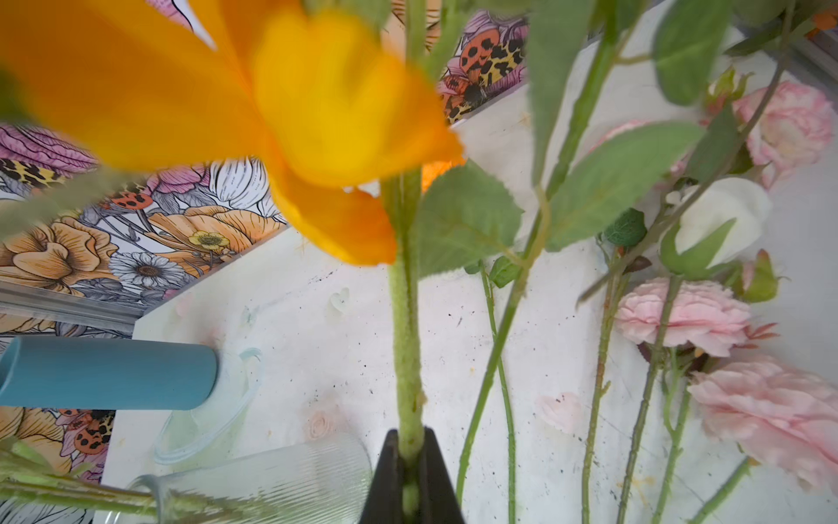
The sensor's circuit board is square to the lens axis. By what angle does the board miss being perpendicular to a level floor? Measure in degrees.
56

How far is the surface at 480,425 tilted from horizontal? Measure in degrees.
0

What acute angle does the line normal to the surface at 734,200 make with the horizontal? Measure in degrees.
84

